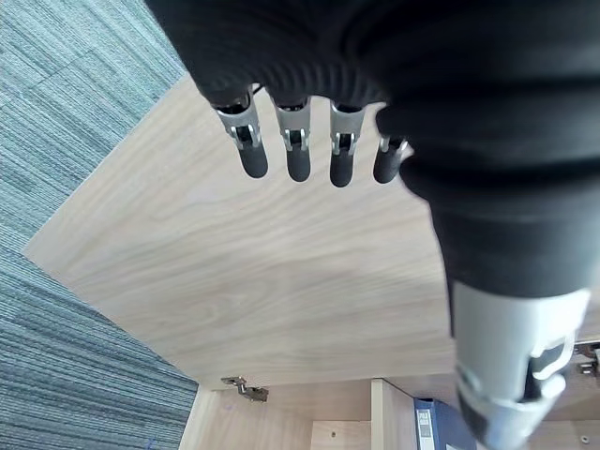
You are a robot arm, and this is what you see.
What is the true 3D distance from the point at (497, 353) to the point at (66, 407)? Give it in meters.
Approx. 0.579 meters

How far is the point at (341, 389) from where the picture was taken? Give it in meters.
Approx. 0.446 meters

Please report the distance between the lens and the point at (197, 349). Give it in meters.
Approx. 0.446 meters

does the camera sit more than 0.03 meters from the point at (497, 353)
Yes

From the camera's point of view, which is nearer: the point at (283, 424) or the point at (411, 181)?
The point at (411, 181)

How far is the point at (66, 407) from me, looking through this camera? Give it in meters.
Approx. 0.429 meters

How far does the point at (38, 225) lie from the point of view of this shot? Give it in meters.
Approx. 0.447 meters

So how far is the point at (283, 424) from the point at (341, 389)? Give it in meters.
Approx. 0.281 meters

